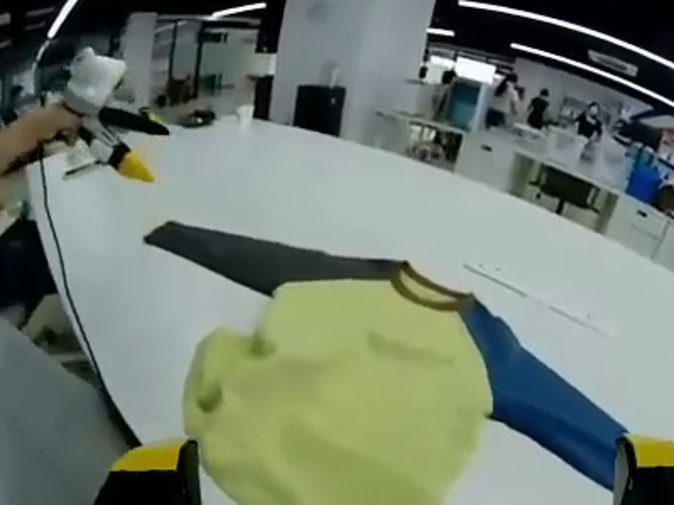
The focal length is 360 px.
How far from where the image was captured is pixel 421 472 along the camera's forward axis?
276 mm

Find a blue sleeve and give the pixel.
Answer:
(548, 406)

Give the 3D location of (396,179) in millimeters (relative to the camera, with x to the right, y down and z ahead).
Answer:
(170, -217, 1035)

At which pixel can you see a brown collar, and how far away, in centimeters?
[426,287], 54.3 centimeters

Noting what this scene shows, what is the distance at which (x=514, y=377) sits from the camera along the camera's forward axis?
385mm

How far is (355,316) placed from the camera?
0.472m

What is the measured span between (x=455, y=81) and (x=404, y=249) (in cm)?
224.5

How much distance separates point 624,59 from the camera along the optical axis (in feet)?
12.690

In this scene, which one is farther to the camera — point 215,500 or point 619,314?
point 619,314

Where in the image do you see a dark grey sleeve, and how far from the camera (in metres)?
(252, 257), 0.582 metres

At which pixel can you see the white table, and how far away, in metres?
(379, 203), 0.854 metres

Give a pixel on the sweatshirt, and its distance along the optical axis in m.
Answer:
(345, 423), 0.325 m

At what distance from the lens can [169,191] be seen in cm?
82.4

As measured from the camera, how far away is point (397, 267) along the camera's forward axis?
0.575 meters

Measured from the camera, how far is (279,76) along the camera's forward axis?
3266 mm

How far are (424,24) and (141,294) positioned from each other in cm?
364.0

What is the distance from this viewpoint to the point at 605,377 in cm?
38.6

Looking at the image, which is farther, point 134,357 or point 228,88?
point 228,88

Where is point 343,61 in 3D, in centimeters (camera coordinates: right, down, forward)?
(-1.0, -165.7, 279.6)

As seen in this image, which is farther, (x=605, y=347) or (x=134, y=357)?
(x=605, y=347)

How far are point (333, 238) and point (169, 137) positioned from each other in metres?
1.095

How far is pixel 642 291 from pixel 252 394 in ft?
2.853
